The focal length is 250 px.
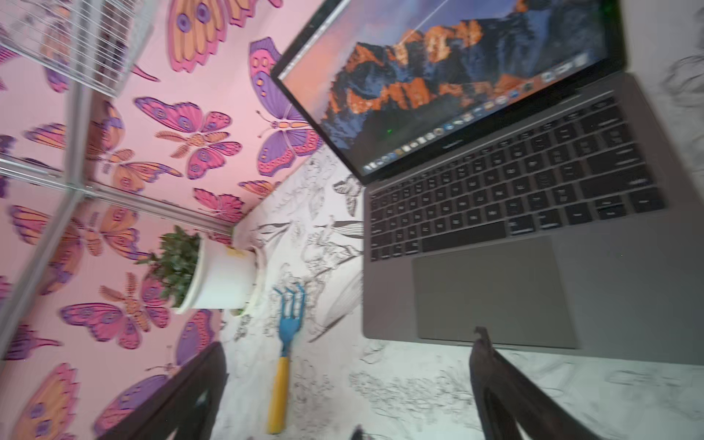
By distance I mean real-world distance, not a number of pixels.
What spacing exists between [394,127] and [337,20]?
0.407ft

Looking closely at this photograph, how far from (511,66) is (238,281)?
0.580 m

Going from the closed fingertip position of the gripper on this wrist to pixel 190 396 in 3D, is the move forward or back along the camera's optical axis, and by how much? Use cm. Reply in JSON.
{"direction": "back", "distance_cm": 2.0}

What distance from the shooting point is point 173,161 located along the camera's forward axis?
61.2 cm

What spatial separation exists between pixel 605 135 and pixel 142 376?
35.85 inches

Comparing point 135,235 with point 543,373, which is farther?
point 135,235

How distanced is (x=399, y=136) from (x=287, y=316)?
1.195 feet

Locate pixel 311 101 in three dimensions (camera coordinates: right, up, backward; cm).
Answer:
(-4.5, 13.9, -32.4)

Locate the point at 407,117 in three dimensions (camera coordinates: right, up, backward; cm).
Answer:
(7.5, 11.1, -30.2)

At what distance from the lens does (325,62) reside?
0.283m

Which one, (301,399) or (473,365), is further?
(301,399)

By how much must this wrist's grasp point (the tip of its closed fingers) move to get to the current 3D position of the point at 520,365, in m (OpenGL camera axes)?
(0.151, -0.070, -0.119)

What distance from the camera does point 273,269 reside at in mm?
566

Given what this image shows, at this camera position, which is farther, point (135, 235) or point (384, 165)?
point (135, 235)

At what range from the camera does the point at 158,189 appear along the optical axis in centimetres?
69.1

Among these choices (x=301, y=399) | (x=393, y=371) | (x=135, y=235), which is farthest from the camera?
(x=135, y=235)

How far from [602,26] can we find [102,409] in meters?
0.964

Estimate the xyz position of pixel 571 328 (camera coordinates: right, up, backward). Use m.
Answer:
(0.180, -0.084, -0.197)

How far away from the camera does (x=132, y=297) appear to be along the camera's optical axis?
0.632 meters

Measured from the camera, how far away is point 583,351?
0.189m

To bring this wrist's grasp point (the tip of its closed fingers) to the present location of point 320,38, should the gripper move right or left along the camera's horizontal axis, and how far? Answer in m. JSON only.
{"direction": "left", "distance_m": 0.028}

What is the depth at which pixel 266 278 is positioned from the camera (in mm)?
579

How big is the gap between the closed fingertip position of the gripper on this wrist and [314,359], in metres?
0.344

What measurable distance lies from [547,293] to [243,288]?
0.548m

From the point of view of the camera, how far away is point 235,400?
531 mm

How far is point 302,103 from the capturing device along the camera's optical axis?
33.1 cm

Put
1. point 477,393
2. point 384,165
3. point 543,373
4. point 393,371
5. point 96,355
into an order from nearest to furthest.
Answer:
point 477,393 < point 543,373 < point 393,371 < point 384,165 < point 96,355
